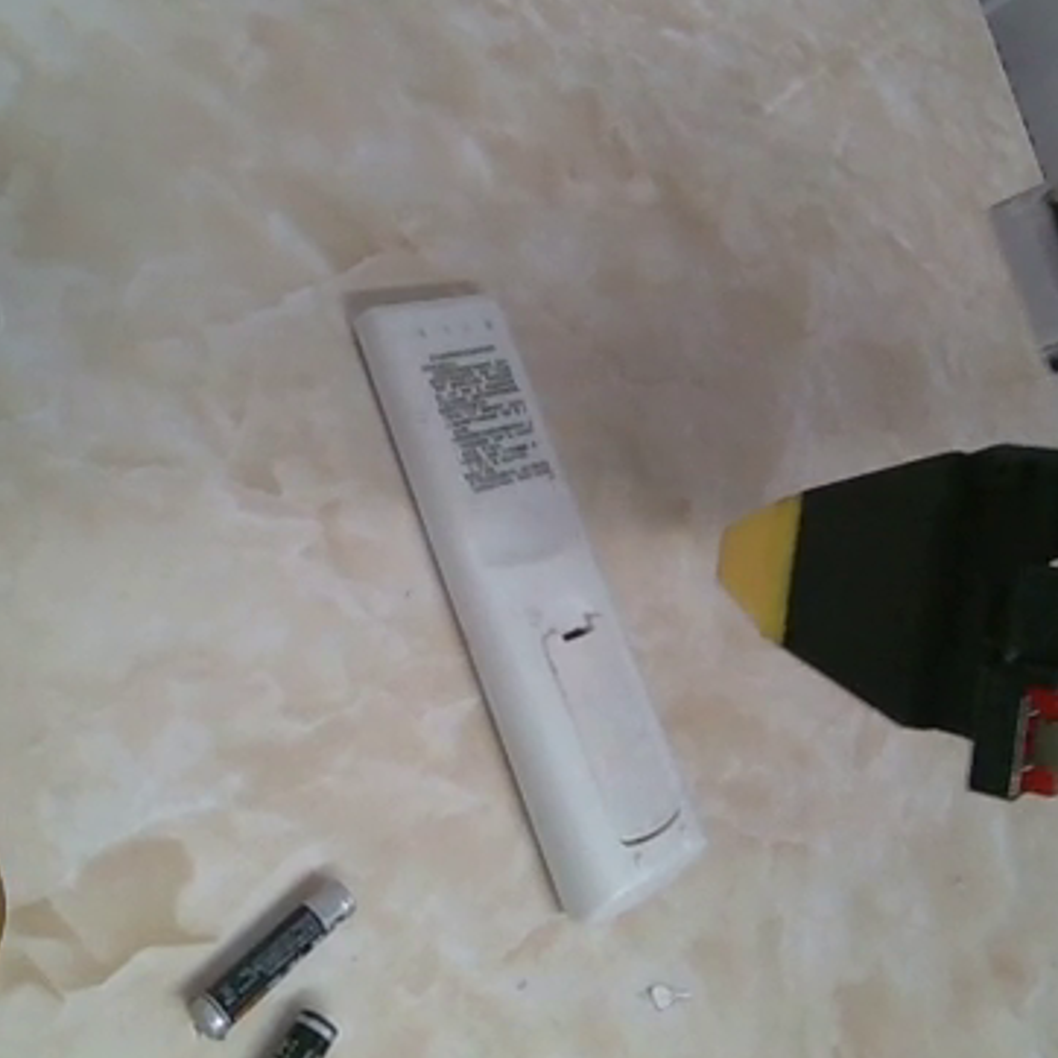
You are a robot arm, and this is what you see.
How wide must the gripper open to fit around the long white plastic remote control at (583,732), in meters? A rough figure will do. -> 0.04 m
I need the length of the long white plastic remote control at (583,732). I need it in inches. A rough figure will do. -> 7 in
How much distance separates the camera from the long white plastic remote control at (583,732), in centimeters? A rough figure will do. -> 32 cm
